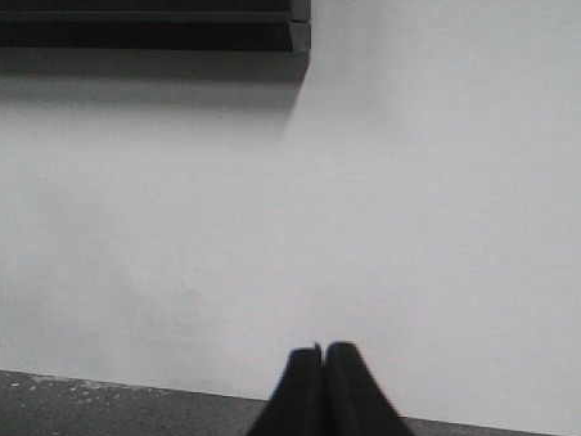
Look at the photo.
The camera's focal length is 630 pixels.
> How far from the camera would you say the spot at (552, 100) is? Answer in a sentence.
The z-distance from the camera to the spot at (552, 100) is 439 mm.
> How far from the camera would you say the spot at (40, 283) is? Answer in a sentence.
The z-distance from the camera to the spot at (40, 283) is 595 mm.
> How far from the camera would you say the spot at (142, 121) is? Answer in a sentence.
The z-distance from the camera to the spot at (142, 121) is 522 mm.
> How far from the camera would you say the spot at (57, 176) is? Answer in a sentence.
The z-distance from the camera to the spot at (57, 176) is 558 mm.
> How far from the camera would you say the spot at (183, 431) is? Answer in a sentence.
The z-distance from the camera to the spot at (183, 431) is 530 mm.
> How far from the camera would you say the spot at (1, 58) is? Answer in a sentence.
The z-distance from the camera to the spot at (1, 58) is 539 mm.
